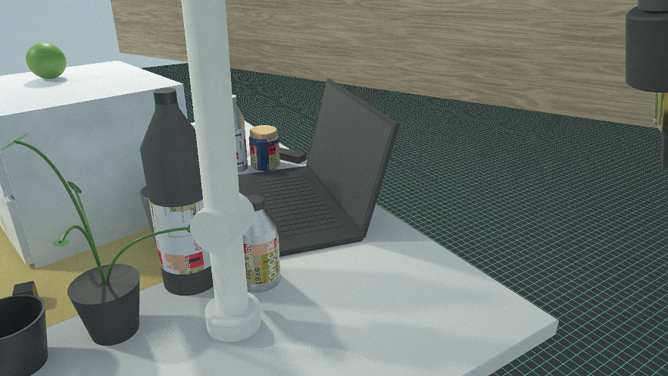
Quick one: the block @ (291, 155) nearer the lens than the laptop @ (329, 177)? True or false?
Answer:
false
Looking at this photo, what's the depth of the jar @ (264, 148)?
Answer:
116.8cm
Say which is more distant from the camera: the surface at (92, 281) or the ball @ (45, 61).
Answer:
the ball @ (45, 61)
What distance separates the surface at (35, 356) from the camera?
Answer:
60.9cm
